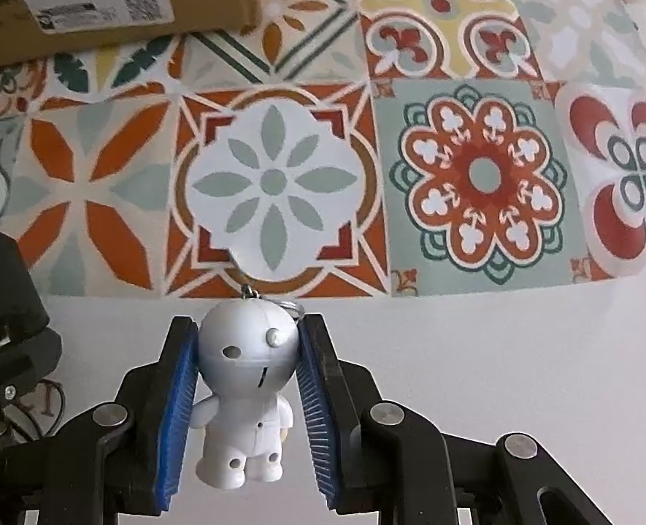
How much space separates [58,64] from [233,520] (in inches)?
9.89

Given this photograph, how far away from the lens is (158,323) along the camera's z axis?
0.173 m

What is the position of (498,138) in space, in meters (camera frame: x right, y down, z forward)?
(0.082, -0.054, 0.189)

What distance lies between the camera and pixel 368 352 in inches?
6.67

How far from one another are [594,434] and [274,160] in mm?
186

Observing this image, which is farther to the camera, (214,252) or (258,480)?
(214,252)

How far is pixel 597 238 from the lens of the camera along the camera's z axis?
0.178m

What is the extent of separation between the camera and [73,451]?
0.062 m

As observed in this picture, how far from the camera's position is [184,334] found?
105mm

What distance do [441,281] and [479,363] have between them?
0.036m

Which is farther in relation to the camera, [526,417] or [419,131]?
[419,131]

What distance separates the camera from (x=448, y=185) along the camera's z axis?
7.26 inches

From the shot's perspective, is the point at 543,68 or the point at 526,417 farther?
the point at 543,68

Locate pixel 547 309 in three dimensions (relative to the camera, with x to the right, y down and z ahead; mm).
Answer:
(95, 21, 172)

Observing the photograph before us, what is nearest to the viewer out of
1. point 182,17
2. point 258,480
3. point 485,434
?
point 258,480

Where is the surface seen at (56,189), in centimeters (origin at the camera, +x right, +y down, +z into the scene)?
(-12.7, -3.3, 18.7)

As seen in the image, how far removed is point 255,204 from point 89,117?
0.102 m

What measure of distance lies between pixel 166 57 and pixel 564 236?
211 millimetres

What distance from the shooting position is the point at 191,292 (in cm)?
17.6

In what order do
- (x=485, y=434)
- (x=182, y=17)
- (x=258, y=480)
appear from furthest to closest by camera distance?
(x=182, y=17)
(x=485, y=434)
(x=258, y=480)

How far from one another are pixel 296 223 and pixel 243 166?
3.5 cm

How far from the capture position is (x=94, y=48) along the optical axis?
0.208 meters

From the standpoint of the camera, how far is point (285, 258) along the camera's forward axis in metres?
0.179
